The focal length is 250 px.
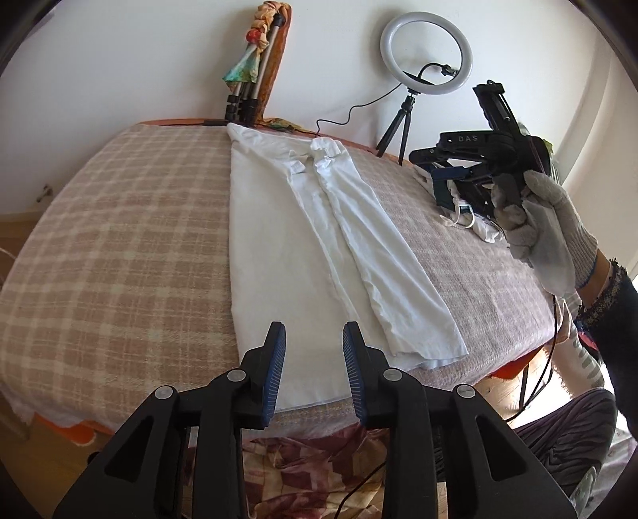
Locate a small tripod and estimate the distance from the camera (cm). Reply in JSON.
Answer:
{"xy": [419, 71], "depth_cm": 48.5}

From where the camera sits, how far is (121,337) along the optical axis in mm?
138

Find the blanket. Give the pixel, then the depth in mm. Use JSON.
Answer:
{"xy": [120, 259], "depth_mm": 181}

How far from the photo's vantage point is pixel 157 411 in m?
0.054

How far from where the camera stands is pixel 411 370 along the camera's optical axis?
0.194 meters

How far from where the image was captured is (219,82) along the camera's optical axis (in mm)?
445

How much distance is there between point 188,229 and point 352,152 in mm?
462

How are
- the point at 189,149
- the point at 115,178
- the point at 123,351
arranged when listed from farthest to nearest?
1. the point at 189,149
2. the point at 115,178
3. the point at 123,351

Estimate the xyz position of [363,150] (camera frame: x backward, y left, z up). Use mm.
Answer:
(-629, -139, 322)

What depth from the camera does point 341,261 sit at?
0.830 feet

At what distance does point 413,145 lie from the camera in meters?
0.686

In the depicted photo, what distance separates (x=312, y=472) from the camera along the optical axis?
0.363m

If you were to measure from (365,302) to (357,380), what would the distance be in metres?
0.147

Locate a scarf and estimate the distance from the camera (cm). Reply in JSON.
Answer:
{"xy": [247, 79], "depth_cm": 41.9}

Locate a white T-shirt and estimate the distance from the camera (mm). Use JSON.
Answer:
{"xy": [287, 239], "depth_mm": 255}

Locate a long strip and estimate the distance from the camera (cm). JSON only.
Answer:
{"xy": [383, 247], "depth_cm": 29.4}

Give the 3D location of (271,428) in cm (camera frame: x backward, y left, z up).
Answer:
(-14.0, 3.0, -11.3)

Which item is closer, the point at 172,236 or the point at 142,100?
the point at 172,236

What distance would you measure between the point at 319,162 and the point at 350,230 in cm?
16.1

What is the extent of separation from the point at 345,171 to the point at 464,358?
35.8 cm

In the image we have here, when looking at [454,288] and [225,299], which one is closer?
[225,299]

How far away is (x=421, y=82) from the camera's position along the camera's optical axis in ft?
1.516
